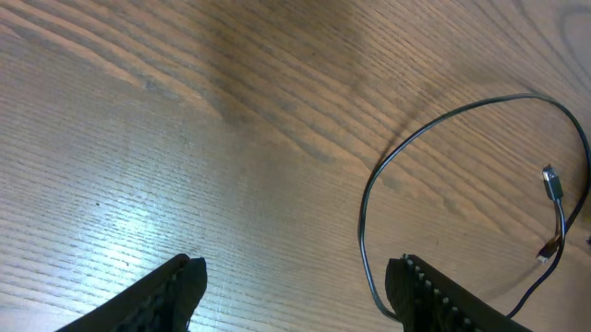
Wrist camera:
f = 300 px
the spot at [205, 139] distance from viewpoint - 23.6 cm
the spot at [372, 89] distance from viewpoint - 27.3 cm
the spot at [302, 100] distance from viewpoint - 25.5 cm
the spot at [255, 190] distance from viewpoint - 25.4 cm
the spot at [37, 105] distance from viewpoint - 20.1 cm
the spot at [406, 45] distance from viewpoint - 27.7 cm
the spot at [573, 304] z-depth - 41.6 cm
